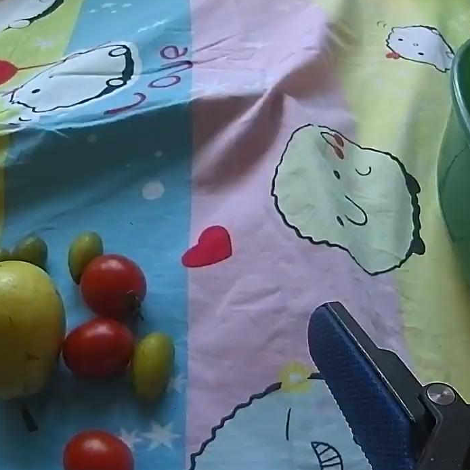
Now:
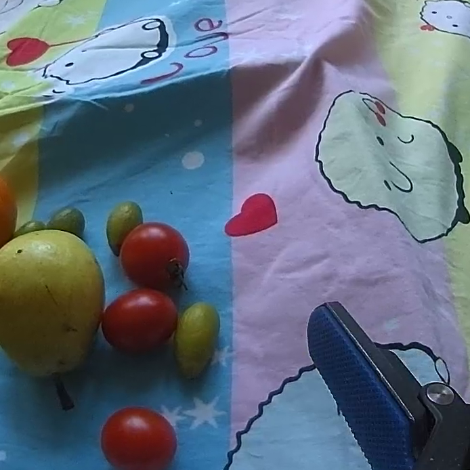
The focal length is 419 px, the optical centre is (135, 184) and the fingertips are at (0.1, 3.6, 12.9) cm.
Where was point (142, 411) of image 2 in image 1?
[101, 434]
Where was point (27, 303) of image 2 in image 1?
out of view
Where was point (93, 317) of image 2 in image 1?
[54, 345]
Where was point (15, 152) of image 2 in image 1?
out of view
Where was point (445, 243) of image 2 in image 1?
[398, 275]
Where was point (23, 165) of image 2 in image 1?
out of view
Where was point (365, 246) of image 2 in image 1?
[314, 282]
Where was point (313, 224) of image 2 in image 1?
[266, 258]
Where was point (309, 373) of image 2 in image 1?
[260, 400]
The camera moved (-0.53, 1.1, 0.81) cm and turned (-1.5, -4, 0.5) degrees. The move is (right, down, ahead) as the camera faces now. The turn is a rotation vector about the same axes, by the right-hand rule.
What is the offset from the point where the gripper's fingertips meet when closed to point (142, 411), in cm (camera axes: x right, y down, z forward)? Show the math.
Match in image 1: (101, 434)
Lens distortion: too large to triangulate
Depth by eye ≈ 14.1 cm
Right of the camera ≈ 0.3 cm
Down from the camera ≈ 8.5 cm
From the fingertips = (right, down, depth) − fingertips = (0.3, 8.5, 14.1) − (0.1, 3.6, 12.9) = (0.2, 4.9, 1.2) cm
Between the fingers? no
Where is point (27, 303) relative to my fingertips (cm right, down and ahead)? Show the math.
Match in image 1: out of view, so can't triangulate
Depth by eye ≈ 15.3 cm
Right of the camera ≈ -4.1 cm
Down from the camera ≈ 4.6 cm
From the fingertips = (right, down, depth) − fingertips = (-4.1, 4.6, 15.3) − (0.1, 3.6, 12.9) = (-4.2, 1.0, 2.4) cm
Between the fingers? no
